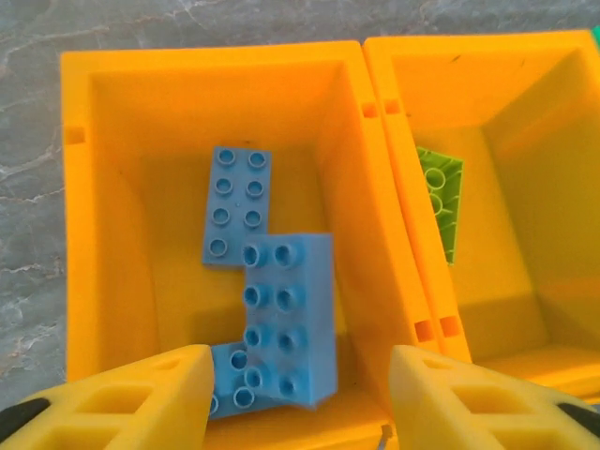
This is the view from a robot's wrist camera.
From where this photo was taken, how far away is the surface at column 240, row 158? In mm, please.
192 millimetres
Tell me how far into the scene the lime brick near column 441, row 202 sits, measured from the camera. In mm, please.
204 millimetres
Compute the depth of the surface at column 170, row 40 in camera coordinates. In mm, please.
233 millimetres
